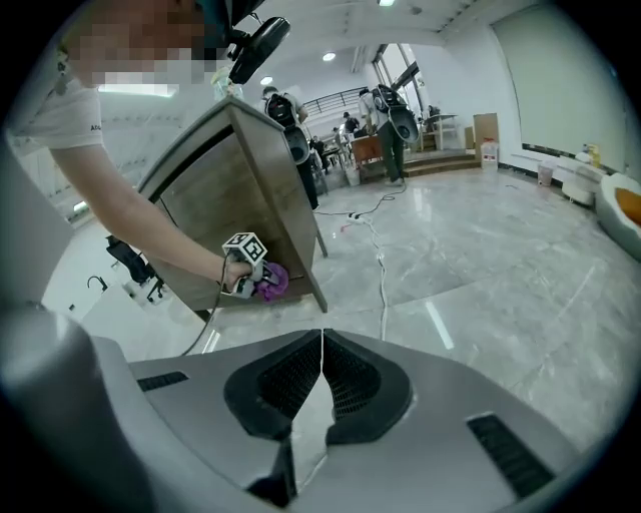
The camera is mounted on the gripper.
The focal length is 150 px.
The scene depth at the cabinet at (235,190) is 35 cm.
Looking through the camera, the cloth at (274,281) is about 44 cm away.
From where the picture was taken, the surface at (427,199) is about 118 cm away.
Going straight from the cabinet at (235,190) to the cloth at (274,281) covers 28 cm.
